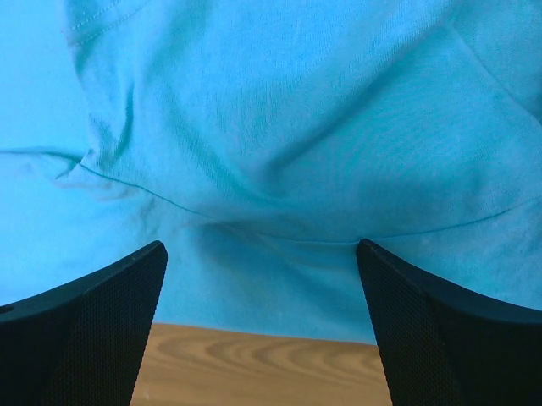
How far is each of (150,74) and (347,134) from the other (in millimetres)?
92

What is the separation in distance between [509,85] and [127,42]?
156 millimetres

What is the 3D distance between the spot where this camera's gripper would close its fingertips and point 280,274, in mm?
23

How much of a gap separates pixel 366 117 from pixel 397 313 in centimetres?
7.3

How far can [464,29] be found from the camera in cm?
11.2

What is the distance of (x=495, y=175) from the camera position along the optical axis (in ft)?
0.399

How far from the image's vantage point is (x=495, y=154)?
12.0cm

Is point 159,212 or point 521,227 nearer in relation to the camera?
point 521,227

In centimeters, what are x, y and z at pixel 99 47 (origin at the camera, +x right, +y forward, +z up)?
(-8.2, 15.5, 7.4)

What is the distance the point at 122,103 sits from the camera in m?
0.159

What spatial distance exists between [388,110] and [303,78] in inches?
1.37

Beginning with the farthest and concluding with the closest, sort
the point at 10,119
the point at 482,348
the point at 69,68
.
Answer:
the point at 10,119, the point at 69,68, the point at 482,348

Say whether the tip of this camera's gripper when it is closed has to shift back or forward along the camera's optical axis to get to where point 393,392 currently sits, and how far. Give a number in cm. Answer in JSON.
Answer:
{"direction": "back", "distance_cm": 4.0}

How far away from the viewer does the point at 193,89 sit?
146 millimetres

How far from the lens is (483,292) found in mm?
136

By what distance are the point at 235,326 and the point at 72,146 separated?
13.1cm

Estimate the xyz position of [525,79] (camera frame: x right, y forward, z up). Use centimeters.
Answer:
(8.6, 11.2, 4.3)

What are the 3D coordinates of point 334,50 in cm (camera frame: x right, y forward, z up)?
(2.3, 12.3, 5.8)

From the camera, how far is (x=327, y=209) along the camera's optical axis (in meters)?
0.144

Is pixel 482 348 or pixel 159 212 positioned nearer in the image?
pixel 482 348

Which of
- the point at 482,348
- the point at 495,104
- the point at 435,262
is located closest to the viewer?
the point at 482,348

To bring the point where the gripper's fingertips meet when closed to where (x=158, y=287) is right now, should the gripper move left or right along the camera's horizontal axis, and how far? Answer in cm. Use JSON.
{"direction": "left", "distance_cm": 4.2}

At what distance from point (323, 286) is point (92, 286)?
0.101 m

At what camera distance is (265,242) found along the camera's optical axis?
161mm

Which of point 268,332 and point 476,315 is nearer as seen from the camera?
point 476,315

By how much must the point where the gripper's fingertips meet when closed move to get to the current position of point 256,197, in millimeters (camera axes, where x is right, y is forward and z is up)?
(-2, 2, 23)

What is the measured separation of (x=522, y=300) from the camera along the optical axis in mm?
133
